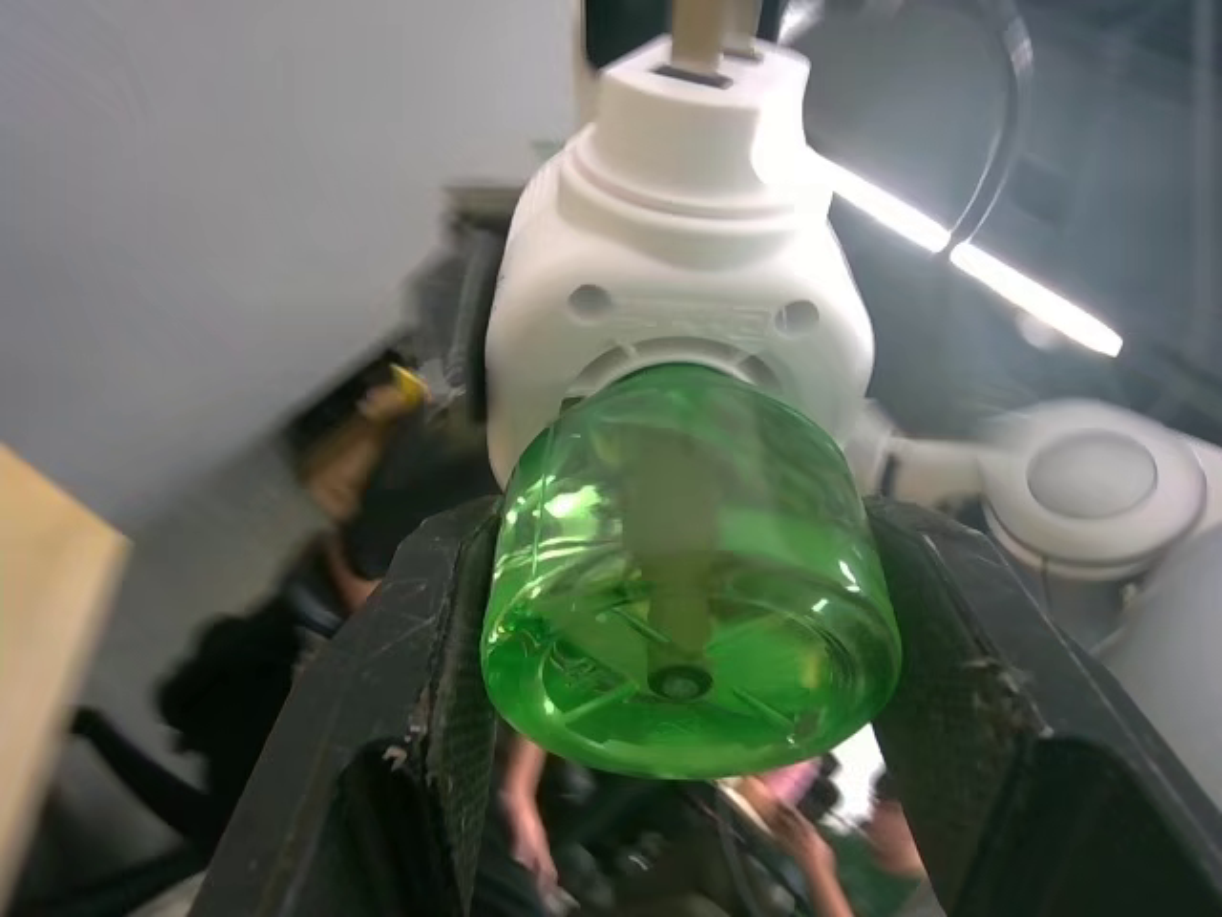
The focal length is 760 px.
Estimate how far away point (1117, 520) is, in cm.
24.2
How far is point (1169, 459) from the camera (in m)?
0.246
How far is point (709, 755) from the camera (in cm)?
8.3
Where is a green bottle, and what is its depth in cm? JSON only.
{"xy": [690, 625], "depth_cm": 7.3}
